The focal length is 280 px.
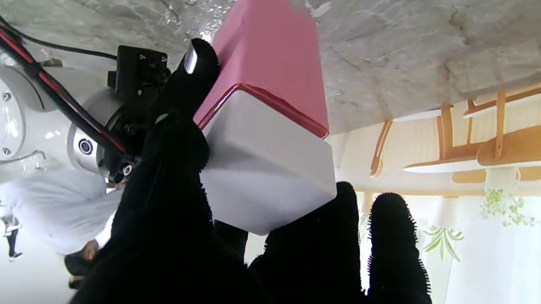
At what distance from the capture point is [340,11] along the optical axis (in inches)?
10.93

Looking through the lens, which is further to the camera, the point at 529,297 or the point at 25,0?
the point at 529,297

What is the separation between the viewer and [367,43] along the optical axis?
1.099 ft

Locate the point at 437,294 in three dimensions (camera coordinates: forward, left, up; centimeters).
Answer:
(44.4, -26.9, -23.0)

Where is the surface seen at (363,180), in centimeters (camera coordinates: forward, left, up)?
(69.7, -23.5, -7.1)

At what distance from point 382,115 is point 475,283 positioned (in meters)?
0.36

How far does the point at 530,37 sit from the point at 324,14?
9.13 inches

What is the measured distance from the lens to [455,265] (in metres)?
0.43

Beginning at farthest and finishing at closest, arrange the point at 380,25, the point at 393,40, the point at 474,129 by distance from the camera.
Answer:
the point at 474,129 → the point at 393,40 → the point at 380,25

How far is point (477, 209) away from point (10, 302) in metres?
3.88

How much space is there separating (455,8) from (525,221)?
0.30 metres

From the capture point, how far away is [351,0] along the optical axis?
0.855ft

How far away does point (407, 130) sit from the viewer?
62.2 centimetres

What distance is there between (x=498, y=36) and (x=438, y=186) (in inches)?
11.44

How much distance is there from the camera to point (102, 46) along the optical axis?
0.37 m

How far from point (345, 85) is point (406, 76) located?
0.301ft

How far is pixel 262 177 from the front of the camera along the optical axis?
107mm

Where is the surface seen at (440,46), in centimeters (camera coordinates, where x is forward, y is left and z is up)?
(33.3, -20.4, 12.6)

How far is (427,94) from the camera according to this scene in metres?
0.48

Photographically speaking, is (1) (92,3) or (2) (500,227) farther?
(2) (500,227)

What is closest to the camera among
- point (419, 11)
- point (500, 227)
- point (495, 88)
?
point (419, 11)

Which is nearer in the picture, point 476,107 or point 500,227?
point 500,227

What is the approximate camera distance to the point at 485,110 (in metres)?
0.48
